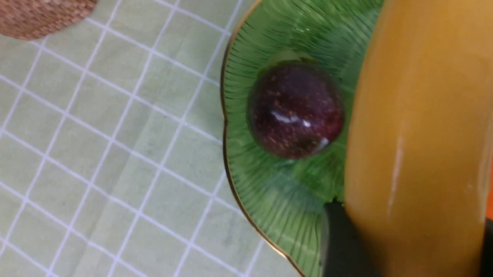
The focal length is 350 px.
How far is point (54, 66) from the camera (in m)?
0.308
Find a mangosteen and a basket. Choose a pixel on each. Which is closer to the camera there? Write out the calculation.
Mangosteen: at (295, 112), depth ≈ 20.2 cm
Basket: at (33, 18), depth ≈ 27.0 cm
Depths: 20.2 < 27.0
Closer to the camera: mangosteen
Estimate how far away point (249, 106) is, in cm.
21.9
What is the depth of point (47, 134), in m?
0.303
